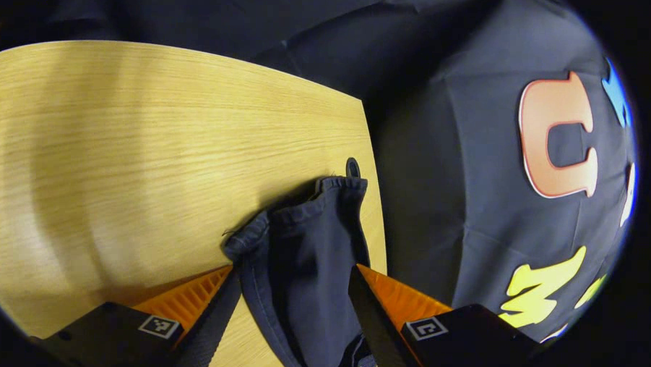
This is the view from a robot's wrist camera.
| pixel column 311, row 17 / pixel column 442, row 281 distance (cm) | 72.6 |
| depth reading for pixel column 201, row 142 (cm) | 12.6 |
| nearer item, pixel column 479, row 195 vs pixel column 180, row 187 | pixel column 180, row 187 |
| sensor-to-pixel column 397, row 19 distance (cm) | 35.9 |
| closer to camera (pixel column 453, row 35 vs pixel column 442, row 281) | pixel column 453, row 35 |
